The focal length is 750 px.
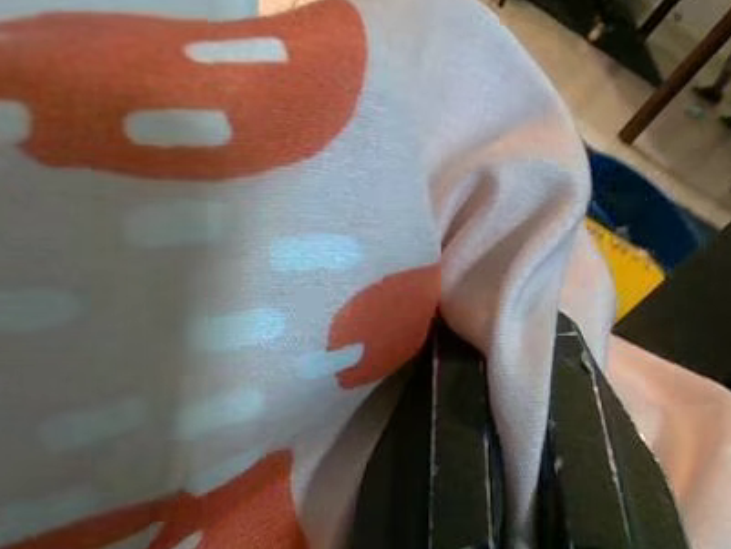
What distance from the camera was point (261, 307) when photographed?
74 mm

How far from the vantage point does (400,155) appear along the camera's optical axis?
0.252ft

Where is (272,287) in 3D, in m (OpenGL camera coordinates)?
(-0.009, -0.001, -0.073)

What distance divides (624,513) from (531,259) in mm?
27

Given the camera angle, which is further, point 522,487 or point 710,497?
point 710,497

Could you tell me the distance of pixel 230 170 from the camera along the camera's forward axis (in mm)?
65

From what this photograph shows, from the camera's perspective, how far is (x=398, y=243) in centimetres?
7.8

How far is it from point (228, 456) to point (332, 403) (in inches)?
0.46

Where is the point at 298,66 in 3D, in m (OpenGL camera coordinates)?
(-0.006, 0.018, -0.066)

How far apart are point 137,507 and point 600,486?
0.045 meters

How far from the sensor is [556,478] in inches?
2.74

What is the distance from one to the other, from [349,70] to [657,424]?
0.291 ft

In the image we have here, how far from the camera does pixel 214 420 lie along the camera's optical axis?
0.250 ft

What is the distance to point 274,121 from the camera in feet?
0.210

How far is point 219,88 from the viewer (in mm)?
61

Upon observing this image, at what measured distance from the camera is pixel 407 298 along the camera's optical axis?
0.081m

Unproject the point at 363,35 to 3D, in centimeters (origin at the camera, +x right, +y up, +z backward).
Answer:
(0.0, 2.4, -7.4)

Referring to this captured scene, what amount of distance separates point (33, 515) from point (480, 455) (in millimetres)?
42
